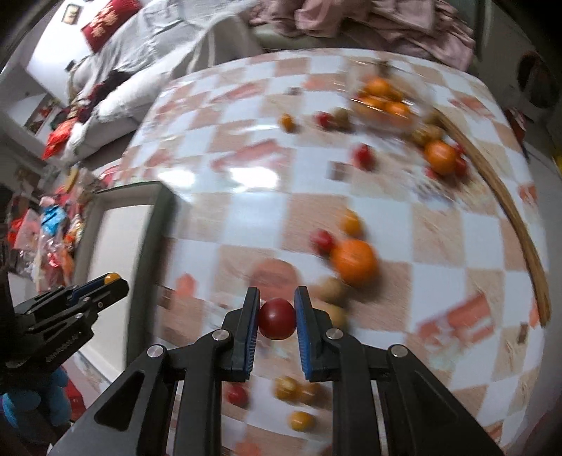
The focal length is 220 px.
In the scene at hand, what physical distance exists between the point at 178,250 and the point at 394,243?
0.783 ft

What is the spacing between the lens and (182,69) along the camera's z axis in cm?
75.6

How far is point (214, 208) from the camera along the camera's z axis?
0.248m

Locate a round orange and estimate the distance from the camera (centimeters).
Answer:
(354, 261), 15.9 centimeters

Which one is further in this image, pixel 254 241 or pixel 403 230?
pixel 254 241

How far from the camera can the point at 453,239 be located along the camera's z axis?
16.4cm

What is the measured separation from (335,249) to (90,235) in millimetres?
418

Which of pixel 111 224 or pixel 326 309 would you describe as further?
pixel 111 224

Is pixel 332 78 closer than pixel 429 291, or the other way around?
pixel 429 291

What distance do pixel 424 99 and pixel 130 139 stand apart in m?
2.008

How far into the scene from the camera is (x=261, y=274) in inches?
8.19

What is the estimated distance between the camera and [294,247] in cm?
20.7

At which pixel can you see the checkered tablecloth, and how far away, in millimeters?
(245, 218), 232 millimeters

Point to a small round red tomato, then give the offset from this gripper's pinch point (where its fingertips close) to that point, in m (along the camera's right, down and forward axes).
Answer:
(277, 318), offset (0.000, 0.002, -0.029)

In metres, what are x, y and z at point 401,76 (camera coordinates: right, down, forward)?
(0.176, -0.229, 0.199)

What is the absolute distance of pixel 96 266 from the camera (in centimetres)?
28.3

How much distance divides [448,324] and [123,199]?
488 millimetres

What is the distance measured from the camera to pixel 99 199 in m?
0.308

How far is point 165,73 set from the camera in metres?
0.772

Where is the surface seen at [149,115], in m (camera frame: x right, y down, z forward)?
(-0.307, -0.301, 0.396)
